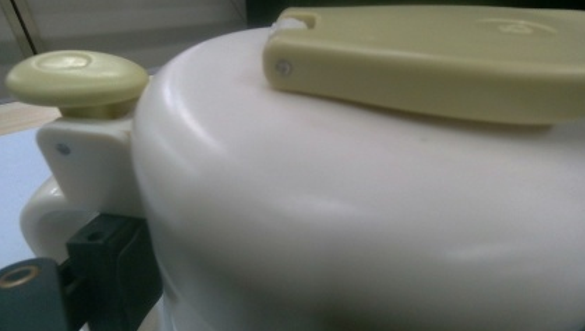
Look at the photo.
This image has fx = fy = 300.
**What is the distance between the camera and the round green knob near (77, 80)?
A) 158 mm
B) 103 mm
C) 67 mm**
C

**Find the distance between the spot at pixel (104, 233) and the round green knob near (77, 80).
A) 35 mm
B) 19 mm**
A

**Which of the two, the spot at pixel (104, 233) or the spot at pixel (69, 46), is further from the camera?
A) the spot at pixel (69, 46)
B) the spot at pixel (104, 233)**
A

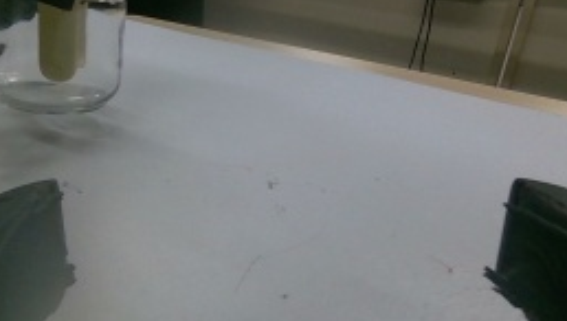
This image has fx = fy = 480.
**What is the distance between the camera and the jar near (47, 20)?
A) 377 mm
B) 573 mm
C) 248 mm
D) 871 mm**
C

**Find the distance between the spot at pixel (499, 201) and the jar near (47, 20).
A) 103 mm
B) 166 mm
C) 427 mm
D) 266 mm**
D

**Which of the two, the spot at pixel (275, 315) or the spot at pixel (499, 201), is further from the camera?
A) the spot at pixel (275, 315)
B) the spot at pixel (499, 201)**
B

